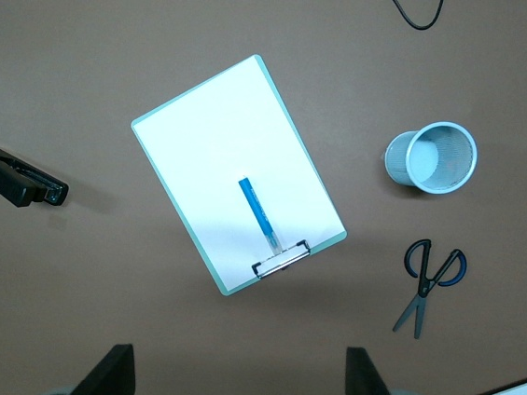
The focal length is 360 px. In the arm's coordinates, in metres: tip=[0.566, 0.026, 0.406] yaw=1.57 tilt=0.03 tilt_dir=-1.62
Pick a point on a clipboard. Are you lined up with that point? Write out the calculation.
Clipboard: pixel (228, 130)
Going straight down, the gripper lands at: (265, 234)
Gap right in the image ~ -0.054 m
Gap up in the image ~ 0.158 m
Image right, in the arm's axes = (cos(yaw), sin(yaw)) = (cos(1.57), sin(1.57)) = (0.001, 1.000)
Image up, in the arm's axes = (-sin(yaw), cos(yaw)) = (-1.000, 0.001)
Move = gap right * image right + gap up * image up = -0.054 * (0.001, 1.000) + 0.158 * (-1.000, 0.001) = (-0.158, -0.054) m
Target = tip + move = (0.566, 0.026) + (-0.158, -0.054) = (0.408, -0.028) m
Length of the move = sqrt((-0.158)**2 + (-0.054)**2) = 0.167 m
Lined up (within 0.02 m)? 0.167 >= 0.02, so no
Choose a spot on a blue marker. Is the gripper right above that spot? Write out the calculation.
Blue marker: pixel (247, 188)
Going straight down, the gripper lands at: (265, 234)
Gap right in the image ~ -0.026 m
Gap up in the image ~ 0.071 m
Image right, in the arm's axes = (cos(yaw), sin(yaw)) = (cos(1.57), sin(1.57)) = (0.001, 1.000)
Image up, in the arm's axes = (-sin(yaw), cos(yaw)) = (-1.000, 0.001)
Move = gap right * image right + gap up * image up = -0.026 * (0.001, 1.000) + 0.071 * (-1.000, 0.001) = (-0.071, -0.026) m
Target = tip + move = (0.566, 0.026) + (-0.071, -0.026) = (0.495, 0.000) m
Length of the move = sqrt((-0.071)**2 + (-0.026)**2) = 0.076 m
Lined up (within 0.02 m)? 0.076 >= 0.02, so no
